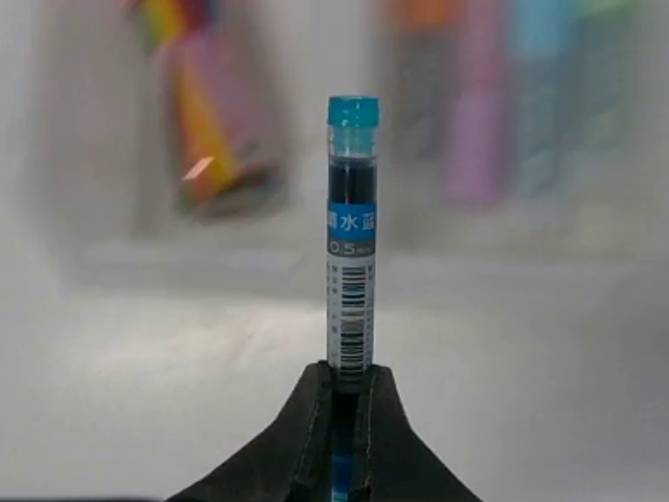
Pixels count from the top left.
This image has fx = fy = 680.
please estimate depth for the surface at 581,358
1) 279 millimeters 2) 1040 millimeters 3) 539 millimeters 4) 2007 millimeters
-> 1) 279 millimeters
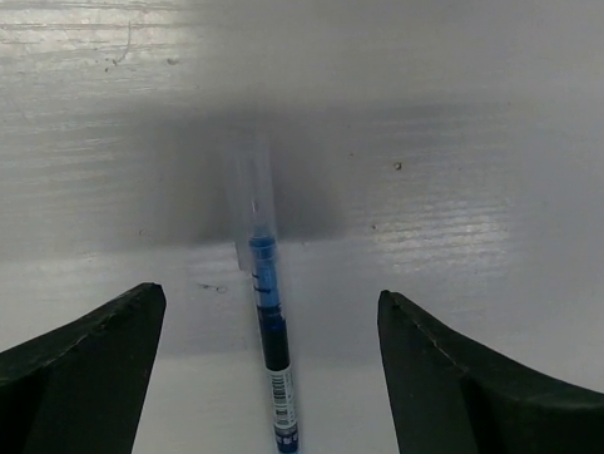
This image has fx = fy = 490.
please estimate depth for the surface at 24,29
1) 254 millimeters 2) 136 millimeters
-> 2) 136 millimeters
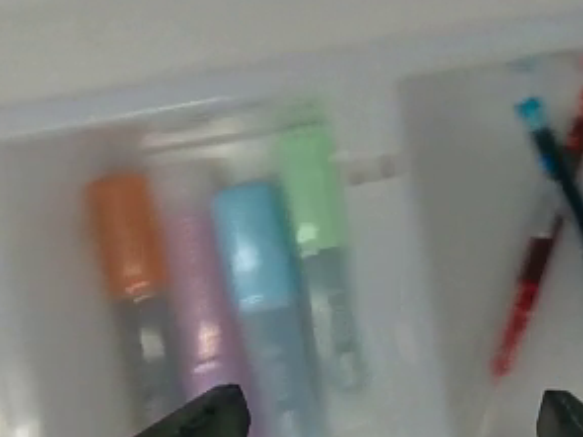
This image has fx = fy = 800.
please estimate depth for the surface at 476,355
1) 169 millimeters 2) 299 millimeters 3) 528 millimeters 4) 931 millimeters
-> 2) 299 millimeters
